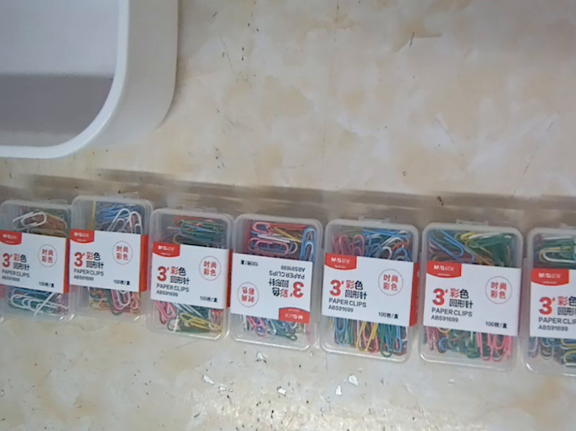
What depth does the camera see the spot at (479, 382) at (inches)?
=> Estimated at 10.1 inches.
Give me the range from the camera to the spot at (410, 259). Answer in inches.
=> Roughly 9.7 inches from the viewpoint.
Which has more distance from the camera: the spot at (32, 91) or the spot at (502, 355)?
=> The spot at (32, 91) is the more distant one.
between the spot at (488, 389) and the spot at (240, 411) which is further from camera
=> The spot at (240, 411).
